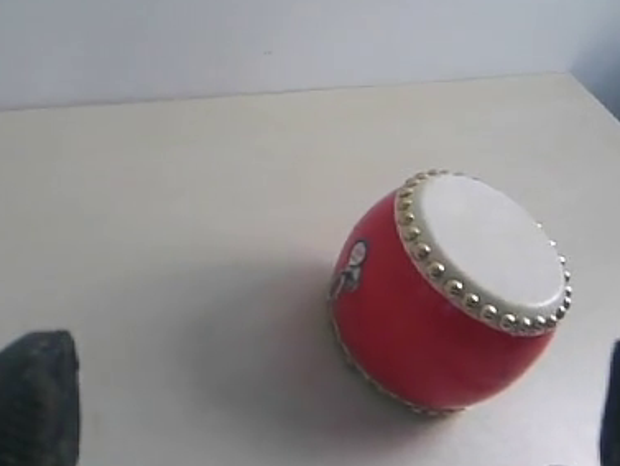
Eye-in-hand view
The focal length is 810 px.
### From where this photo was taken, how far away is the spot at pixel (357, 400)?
48.9 centimeters

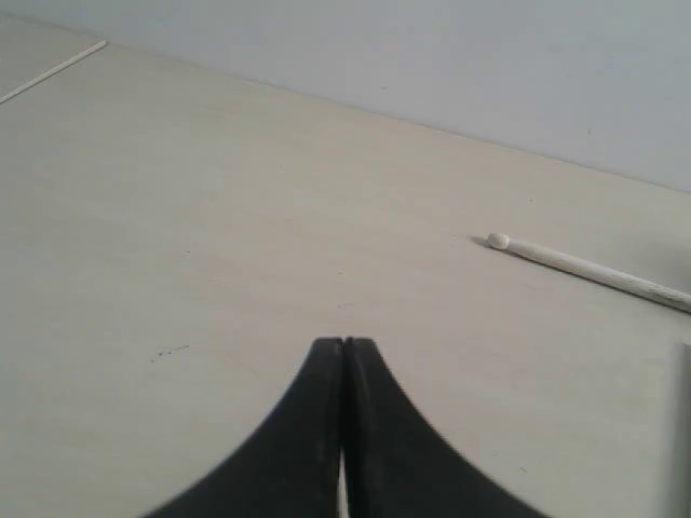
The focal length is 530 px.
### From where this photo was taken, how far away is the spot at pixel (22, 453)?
25.3 centimeters

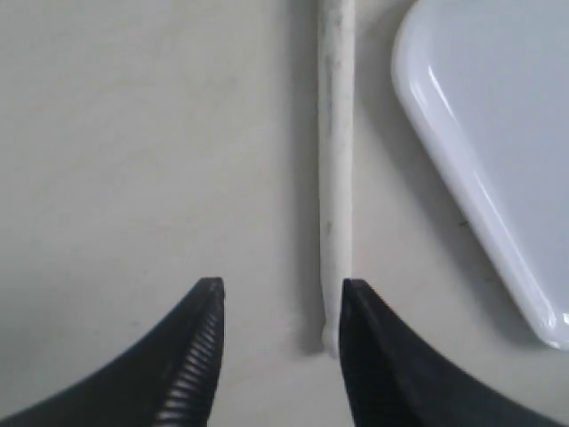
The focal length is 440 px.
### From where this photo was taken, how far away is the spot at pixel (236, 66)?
17.3 centimeters

